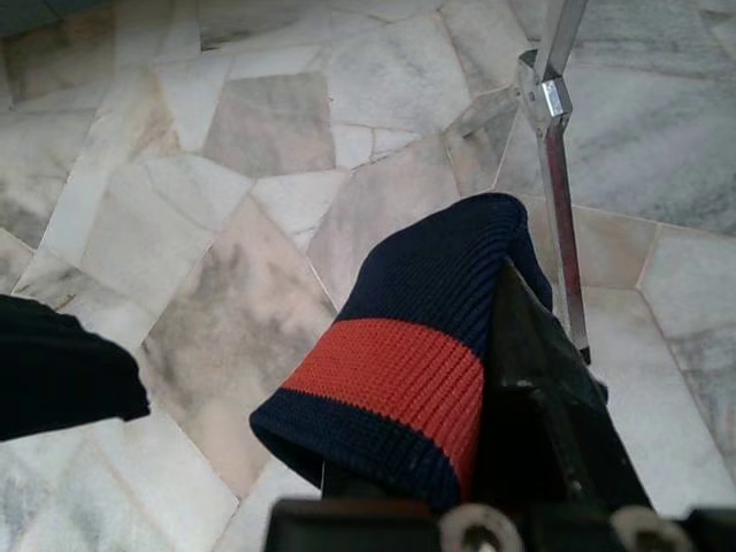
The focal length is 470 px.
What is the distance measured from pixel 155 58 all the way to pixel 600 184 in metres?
1.003

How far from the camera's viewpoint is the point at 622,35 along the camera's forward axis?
85.0cm

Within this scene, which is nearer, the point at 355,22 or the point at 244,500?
the point at 244,500

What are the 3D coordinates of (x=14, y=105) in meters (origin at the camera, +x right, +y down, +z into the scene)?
(-0.872, -0.410, 1.135)

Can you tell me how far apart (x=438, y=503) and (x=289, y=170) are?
0.872m

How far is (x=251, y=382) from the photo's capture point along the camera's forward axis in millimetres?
748

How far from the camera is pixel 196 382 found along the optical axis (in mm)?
769

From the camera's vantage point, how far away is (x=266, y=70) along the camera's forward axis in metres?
0.995

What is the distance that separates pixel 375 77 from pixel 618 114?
1.471ft

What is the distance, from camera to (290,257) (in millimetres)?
819

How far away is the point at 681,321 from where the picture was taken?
2.100 feet

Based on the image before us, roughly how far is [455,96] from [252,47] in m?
0.483

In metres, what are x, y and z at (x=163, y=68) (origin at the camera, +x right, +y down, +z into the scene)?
(-0.475, -0.469, 1.065)

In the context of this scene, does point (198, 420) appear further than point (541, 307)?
Yes

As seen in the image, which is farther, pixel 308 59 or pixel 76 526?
pixel 308 59

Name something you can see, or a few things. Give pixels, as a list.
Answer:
- red band (403, 368)

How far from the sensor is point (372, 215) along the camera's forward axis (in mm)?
813

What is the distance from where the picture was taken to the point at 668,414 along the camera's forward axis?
0.604m
